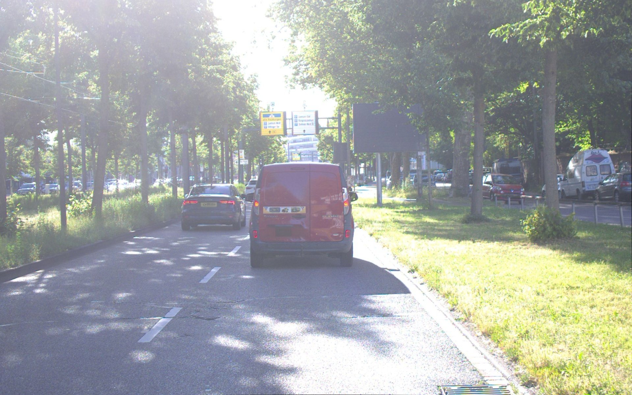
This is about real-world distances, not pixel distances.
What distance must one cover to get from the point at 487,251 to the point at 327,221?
4.24 metres

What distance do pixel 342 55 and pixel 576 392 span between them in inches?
1899

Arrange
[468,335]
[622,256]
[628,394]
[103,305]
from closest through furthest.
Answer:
[628,394]
[468,335]
[103,305]
[622,256]

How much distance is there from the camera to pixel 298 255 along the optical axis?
59.1 feet

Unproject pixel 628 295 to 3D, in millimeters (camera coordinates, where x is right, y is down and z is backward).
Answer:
(3507, 1131, -12578)

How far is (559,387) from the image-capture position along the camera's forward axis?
25.5 ft

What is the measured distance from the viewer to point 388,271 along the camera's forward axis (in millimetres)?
18345

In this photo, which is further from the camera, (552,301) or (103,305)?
(103,305)

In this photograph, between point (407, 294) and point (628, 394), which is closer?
point (628, 394)

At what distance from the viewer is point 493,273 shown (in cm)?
1592

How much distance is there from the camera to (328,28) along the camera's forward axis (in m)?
60.9

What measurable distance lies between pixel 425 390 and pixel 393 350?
1.82 meters

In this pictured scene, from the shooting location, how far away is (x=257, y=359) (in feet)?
31.6

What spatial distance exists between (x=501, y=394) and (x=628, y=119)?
60062 mm

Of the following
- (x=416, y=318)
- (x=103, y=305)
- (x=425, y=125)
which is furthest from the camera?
(x=425, y=125)

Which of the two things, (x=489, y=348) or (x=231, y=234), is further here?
(x=231, y=234)

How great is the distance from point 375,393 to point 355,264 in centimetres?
1028

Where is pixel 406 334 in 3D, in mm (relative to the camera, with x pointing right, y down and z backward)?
(920, 1395, -11241)

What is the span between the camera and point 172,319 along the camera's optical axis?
12.3 m

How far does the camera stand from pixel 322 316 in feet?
41.5

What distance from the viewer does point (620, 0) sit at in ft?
39.3

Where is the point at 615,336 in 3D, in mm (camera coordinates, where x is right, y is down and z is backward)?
(2584, 1215, -9654)

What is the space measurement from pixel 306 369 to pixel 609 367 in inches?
93.3
